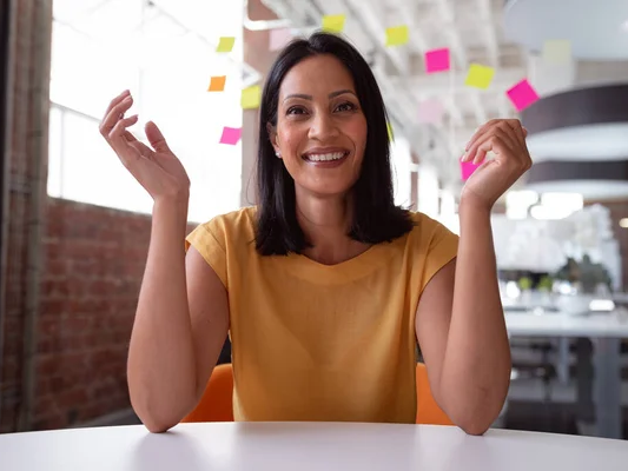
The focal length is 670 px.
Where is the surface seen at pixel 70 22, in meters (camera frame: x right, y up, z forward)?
(-1.05, 0.91, 2.87)

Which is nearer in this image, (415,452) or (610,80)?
(415,452)

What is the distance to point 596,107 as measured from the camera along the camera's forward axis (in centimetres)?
276

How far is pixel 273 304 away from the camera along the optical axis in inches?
46.0

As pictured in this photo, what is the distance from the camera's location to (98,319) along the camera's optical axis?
2889 mm

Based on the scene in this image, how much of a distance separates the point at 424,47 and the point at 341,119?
236cm

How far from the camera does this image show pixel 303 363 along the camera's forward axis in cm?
114

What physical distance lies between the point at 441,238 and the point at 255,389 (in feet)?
1.40

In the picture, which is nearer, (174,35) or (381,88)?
(381,88)

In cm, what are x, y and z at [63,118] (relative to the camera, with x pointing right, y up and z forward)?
(-106, 50, 283)

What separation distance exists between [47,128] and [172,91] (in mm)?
967

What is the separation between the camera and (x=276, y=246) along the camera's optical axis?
1207 millimetres

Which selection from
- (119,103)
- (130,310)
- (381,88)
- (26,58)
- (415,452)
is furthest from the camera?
(130,310)

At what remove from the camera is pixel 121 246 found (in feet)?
9.94

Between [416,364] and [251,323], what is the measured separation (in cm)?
33

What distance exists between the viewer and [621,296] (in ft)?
9.90

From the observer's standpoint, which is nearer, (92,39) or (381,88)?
(381,88)

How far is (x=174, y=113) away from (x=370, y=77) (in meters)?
2.48

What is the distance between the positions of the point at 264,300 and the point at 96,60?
2.27 meters

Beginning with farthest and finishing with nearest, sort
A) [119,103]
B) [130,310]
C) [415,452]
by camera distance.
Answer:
1. [130,310]
2. [119,103]
3. [415,452]

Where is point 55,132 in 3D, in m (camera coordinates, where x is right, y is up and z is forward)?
(-1.08, 0.43, 2.80)

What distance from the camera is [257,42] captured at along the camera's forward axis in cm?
353

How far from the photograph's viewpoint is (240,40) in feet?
11.8
